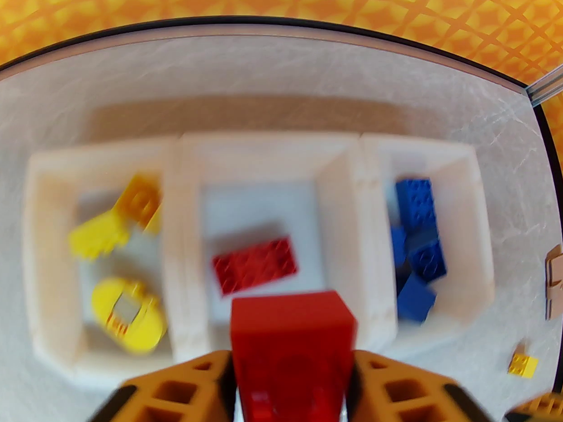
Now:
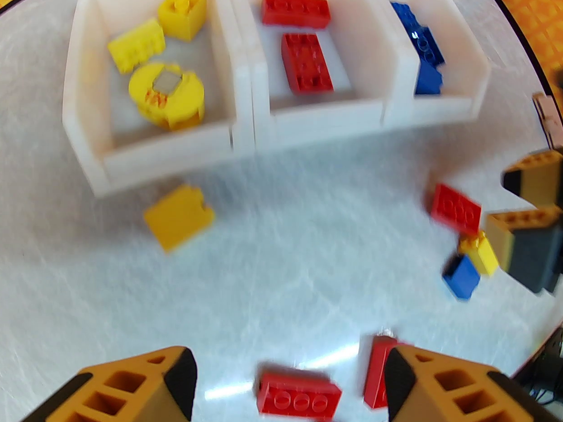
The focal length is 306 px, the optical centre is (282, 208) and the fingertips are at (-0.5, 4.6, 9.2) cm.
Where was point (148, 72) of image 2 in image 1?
[109, 290]
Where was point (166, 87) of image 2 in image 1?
[126, 317]
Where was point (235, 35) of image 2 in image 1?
[179, 320]
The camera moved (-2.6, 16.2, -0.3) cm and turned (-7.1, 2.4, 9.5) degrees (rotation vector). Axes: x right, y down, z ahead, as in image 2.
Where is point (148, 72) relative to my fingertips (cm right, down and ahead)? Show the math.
Same point in image 1: (109, 290)
Lens distortion: too large to triangulate
Estimated depth ≈ 19.6 cm
Right of the camera ≈ -10.2 cm
Down from the camera ≈ -10.3 cm
Offset = (right, down, depth) - fingertips = (-10.2, -10.3, 19.6) - (-0.5, 4.6, 9.2) = (-9.7, -14.9, 10.4) cm
Would closing now pinch that exact spot? no
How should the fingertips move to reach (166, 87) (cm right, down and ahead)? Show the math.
Same point in image 1: (126, 317)
Lens distortion: too large to triangulate
Estimated depth ≈ 19.8 cm
Right of the camera ≈ -8.5 cm
Down from the camera ≈ -8.8 cm
Offset = (right, down, depth) - fingertips = (-8.5, -8.8, 19.8) - (-0.5, 4.6, 9.2) = (-8.0, -13.4, 10.6) cm
Would closing now pinch that exact spot? no
